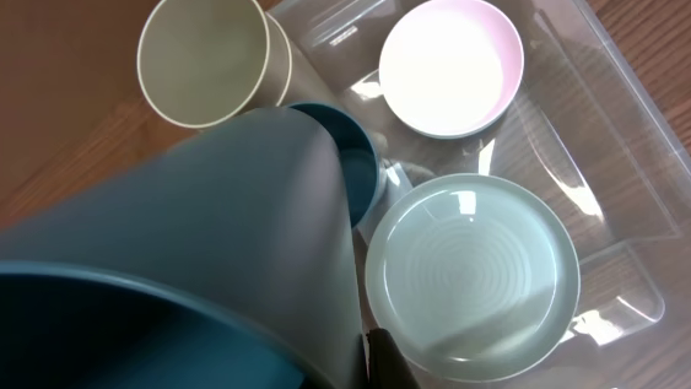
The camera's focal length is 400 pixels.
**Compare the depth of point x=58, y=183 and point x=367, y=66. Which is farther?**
point x=58, y=183

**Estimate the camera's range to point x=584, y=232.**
36.0 cm

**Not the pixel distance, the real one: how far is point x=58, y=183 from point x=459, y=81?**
51.9 cm

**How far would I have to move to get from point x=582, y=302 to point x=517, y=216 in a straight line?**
10.2 cm

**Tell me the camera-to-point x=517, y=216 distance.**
35.9 cm

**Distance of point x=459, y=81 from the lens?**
33.2 cm

